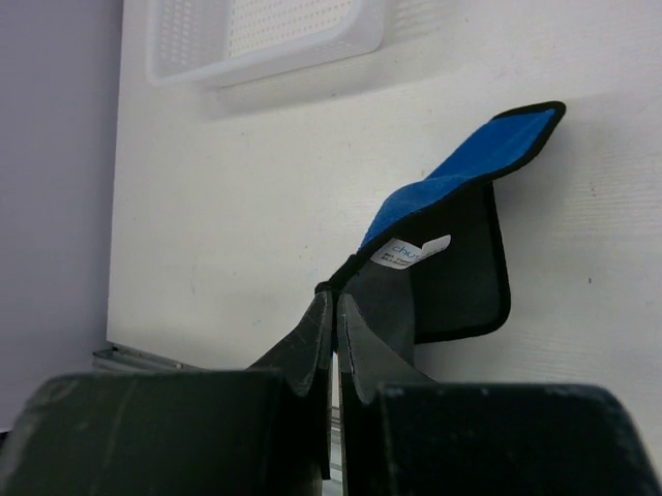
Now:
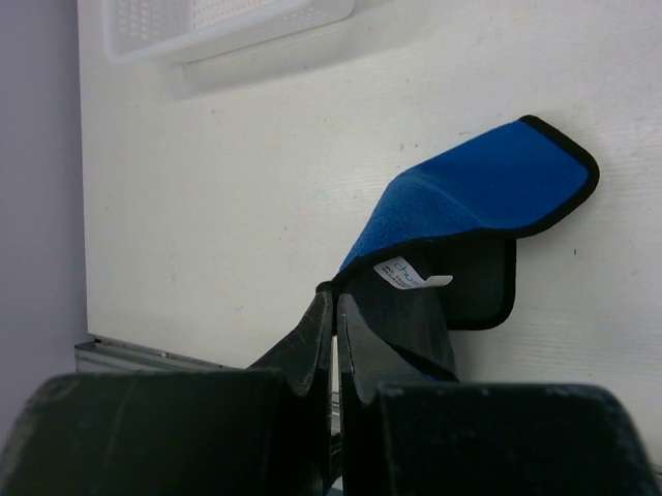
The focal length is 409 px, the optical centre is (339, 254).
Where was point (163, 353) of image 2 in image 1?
[178, 364]
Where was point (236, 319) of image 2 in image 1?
[252, 334]
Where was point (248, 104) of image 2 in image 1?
[276, 128]
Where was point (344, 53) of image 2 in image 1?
[371, 83]
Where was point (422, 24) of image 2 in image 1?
[446, 59]
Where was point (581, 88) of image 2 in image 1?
[598, 123]
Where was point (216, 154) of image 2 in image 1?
[243, 173]
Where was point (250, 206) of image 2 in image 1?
[273, 224]
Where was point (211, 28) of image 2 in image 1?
[248, 56]
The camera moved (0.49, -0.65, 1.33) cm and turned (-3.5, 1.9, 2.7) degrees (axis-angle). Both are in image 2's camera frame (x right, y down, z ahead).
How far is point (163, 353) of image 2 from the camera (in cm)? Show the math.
Match in image 1: (178, 364)
Lens distortion: small
Corrected for the turn = (178, 364) rotated by (3.5, -1.9, -2.7) degrees = (169, 347)
Disparity in x = 169 - 163 = 6 px, too small to triangulate
Depth ≈ 63.5 cm
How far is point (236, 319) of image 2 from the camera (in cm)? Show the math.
Match in image 1: (252, 334)
Lens distortion: small
Corrected for the turn = (252, 334) rotated by (3.5, -1.9, -2.7) degrees = (242, 313)
Disparity in x = 242 - 236 = 6 px, too small to triangulate
Depth ≈ 54.5 cm
